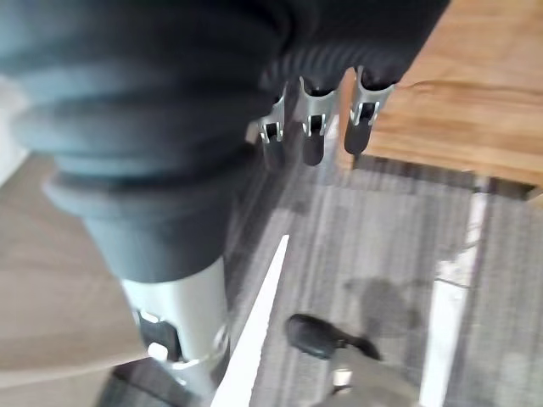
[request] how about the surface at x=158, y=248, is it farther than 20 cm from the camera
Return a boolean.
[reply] False
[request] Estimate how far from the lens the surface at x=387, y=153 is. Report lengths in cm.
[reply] 64.6
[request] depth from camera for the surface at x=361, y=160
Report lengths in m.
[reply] 0.689
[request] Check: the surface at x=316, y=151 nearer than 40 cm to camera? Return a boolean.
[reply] True
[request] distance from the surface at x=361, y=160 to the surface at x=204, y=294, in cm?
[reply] 68.4
